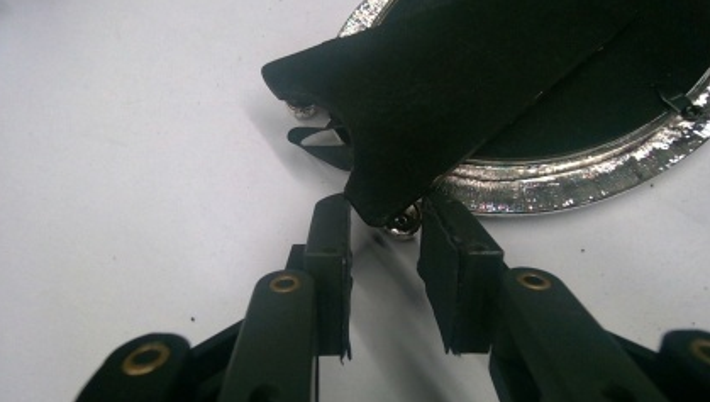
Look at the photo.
Question: Which one is closer up, the point at (243, 43) or the small silver stud seen at (404, 223)?
Answer: The small silver stud seen at (404, 223)

Question: Depth check: which is nearer the camera, the point at (212, 153) or the point at (366, 178)?
Answer: The point at (366, 178)

Question: Between the point at (366, 245) and the small silver stud seen at (404, 223), how far is it?
Answer: Approx. 19 mm

Question: Depth difference? the point at (490, 99) vs. the point at (454, 299).
Answer: Approx. 47 mm

Question: How distant is the point at (243, 43) from the point at (212, 153)?
Answer: Approx. 54 mm

Question: The point at (490, 99) to the point at (107, 316), how far?
Answer: Approx. 135 mm

Question: How much distance separates the camera from the point at (366, 245)?
Answer: Approx. 113 mm

